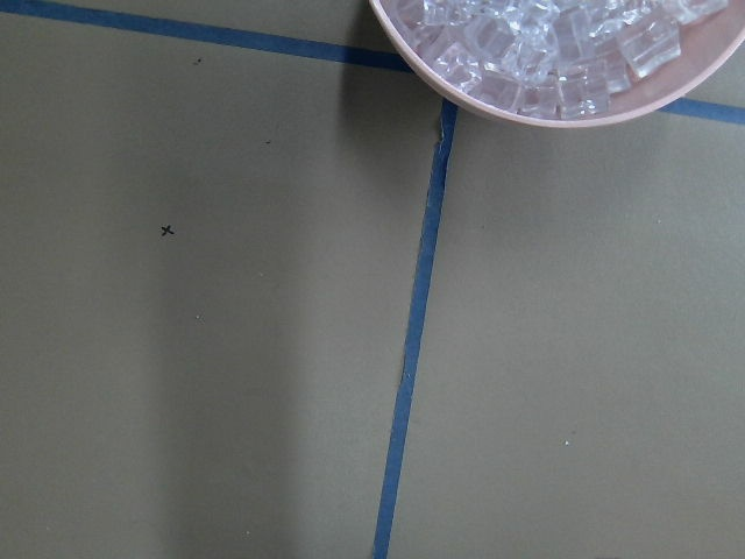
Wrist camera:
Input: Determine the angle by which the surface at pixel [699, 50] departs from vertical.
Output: 15 degrees
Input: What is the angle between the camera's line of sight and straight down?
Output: 5 degrees
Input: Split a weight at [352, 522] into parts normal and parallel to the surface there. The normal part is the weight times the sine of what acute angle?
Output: 90 degrees
